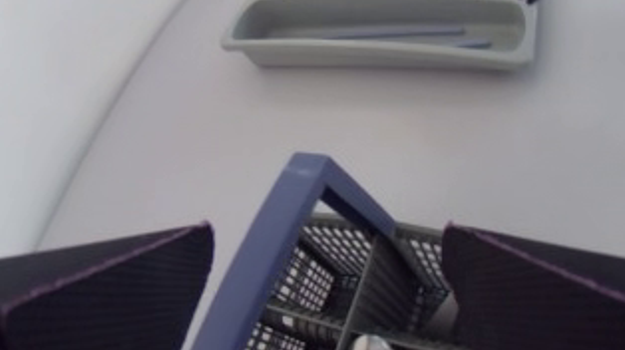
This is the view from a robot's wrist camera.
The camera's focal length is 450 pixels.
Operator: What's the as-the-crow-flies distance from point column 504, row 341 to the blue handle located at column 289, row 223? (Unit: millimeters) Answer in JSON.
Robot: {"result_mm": 95}
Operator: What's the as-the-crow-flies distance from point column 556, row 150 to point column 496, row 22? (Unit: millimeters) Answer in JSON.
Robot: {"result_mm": 162}
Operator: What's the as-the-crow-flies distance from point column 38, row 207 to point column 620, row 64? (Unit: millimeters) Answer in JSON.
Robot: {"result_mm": 766}
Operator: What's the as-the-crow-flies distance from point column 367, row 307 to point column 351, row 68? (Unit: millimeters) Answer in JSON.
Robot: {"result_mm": 319}
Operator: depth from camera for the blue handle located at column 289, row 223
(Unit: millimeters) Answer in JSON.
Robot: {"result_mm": 158}
